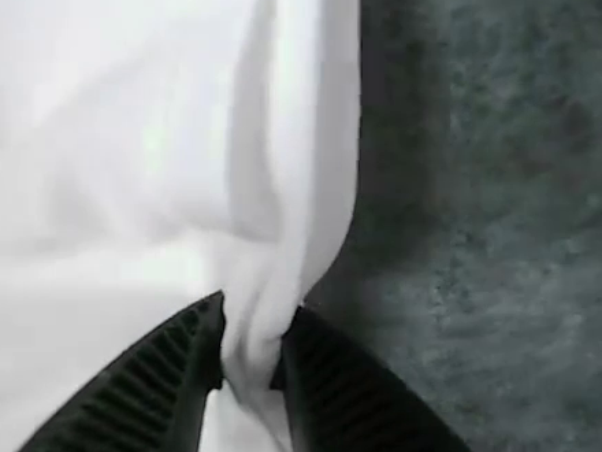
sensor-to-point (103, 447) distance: 9 centimeters.
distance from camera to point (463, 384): 14 centimeters.
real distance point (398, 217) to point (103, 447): 7 centimeters.
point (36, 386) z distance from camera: 14 centimeters.
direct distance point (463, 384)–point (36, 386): 10 centimeters.
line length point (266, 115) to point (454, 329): 6 centimeters.
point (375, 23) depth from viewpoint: 12 centimeters.
